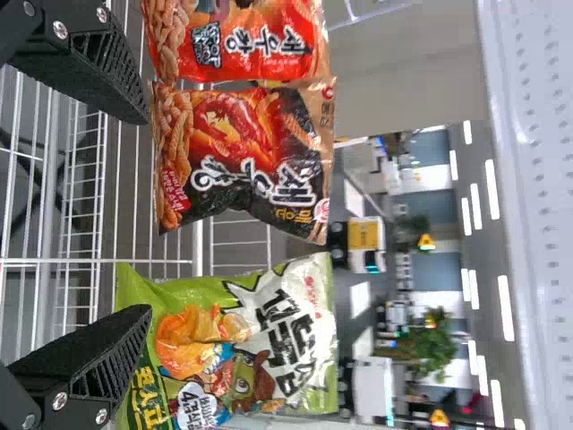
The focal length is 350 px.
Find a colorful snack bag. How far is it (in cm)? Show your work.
Location: (252, 150)
Edges: (156, 160), (330, 160)
Size in the image = 330 - 156 = 174 px
True size ~ 18.3 cm
Distance = focal length * true size / size in the image = 350 * 18.3 / 174 = 36.8 cm
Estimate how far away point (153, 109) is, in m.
0.384
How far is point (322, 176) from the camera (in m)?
0.361
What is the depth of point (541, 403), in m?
0.299
